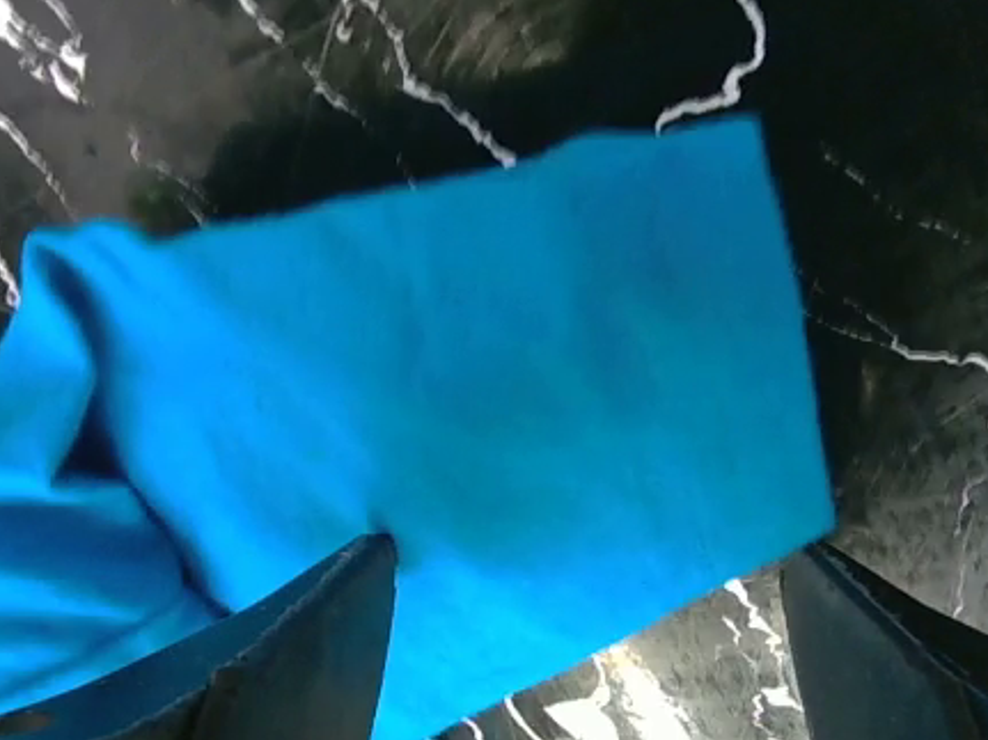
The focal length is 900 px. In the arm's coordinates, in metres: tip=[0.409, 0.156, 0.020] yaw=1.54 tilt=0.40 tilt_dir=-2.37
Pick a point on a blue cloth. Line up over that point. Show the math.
Blue cloth: pixel (528, 370)
Where the gripper would land: (585, 559)
Gap right in the picture ~ -0.007 m
Gap up in the picture ~ 0.037 m
Picture right, in the arm's axes = (cos(yaw), sin(yaw)) = (cos(1.54), sin(1.54)) = (0.031, 1.000)
Picture up, in the arm's axes = (-sin(yaw), cos(yaw)) = (-1.000, 0.031)
Move = gap right * picture right + gap up * picture up = -0.007 * (0.031, 1.000) + 0.037 * (-1.000, 0.031) = (-0.037, -0.006) m
Target = tip + move = (0.409, 0.156) + (-0.037, -0.006) = (0.372, 0.150) m
Distance to move = sqrt((-0.037)**2 + (-0.006)**2) = 0.037 m
Lined up to begin with (within 0.02 m)? 0.037 >= 0.02, so no
